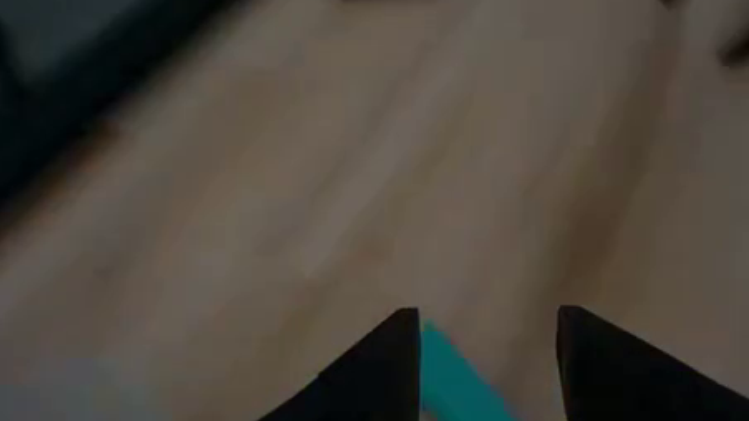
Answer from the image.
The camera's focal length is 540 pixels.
Depth-wise, along the approach, the cyan block located at (x=471, y=415) lies in front of the fingers by 7.9 cm.
In the wrist view, the vertical jog that puts the tool tip in line with the cyan block located at (x=471, y=415) is 8.3 cm down.
